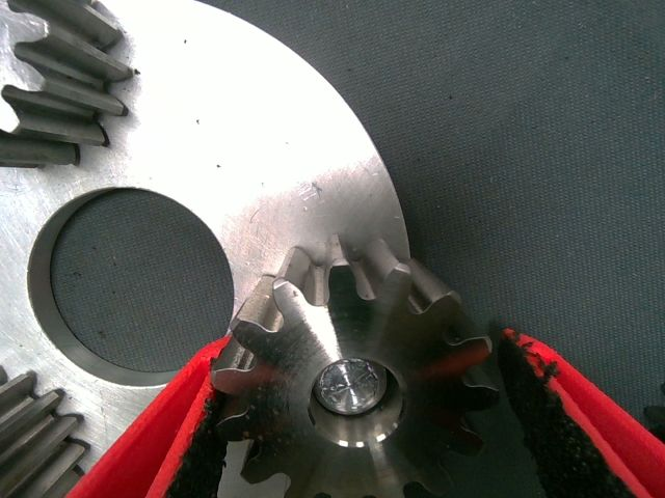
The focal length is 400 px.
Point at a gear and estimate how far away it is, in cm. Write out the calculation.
Pixel: (387, 319)
Opposite edges: (213, 377), (476, 365)
Apparent span = sqrt((476 - 213)^2 + (377 - 365)^2) = 263 px
Real span ≈ 4.7 cm
Depth = focal length * real span / apparent span = 400 * 4.7 / 263 = 7.1 cm
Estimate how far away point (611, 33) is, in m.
0.096
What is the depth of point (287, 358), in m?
0.070
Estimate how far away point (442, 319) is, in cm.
6.9
